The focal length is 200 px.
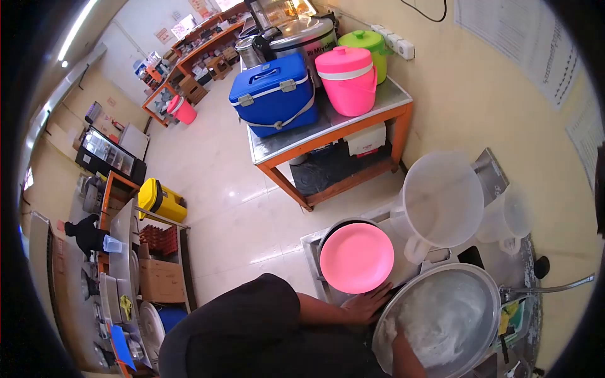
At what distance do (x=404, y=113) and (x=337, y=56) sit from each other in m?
0.46

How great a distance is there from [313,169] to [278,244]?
692 mm

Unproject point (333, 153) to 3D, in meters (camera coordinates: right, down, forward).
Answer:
(0.134, -0.291, 1.562)

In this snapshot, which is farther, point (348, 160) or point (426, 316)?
point (348, 160)

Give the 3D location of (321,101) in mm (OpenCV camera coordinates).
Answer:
(22, -426, 872)

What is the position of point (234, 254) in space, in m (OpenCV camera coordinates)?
(-0.774, 0.617, 1.644)

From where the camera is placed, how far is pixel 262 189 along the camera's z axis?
1.86 meters

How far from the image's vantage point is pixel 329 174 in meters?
1.57

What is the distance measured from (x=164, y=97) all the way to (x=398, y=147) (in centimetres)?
561.2

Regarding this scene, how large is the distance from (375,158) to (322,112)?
2.620 ft

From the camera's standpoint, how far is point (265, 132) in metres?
0.84

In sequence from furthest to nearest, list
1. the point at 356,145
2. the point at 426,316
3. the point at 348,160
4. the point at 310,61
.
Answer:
the point at 348,160 > the point at 356,145 > the point at 310,61 > the point at 426,316

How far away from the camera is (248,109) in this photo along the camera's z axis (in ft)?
2.30

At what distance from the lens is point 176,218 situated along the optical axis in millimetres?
1783

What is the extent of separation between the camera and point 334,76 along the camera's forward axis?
2.027ft

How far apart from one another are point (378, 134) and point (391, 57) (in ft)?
1.84

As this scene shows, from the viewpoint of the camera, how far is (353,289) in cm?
47.3

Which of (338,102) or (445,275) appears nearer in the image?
(445,275)

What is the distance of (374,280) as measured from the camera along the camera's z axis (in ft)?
1.56

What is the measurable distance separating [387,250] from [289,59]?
31.46 inches

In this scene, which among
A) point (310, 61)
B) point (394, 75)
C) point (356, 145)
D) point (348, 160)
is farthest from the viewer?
point (348, 160)

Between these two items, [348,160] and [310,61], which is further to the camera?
[348,160]

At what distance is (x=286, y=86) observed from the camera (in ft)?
2.04
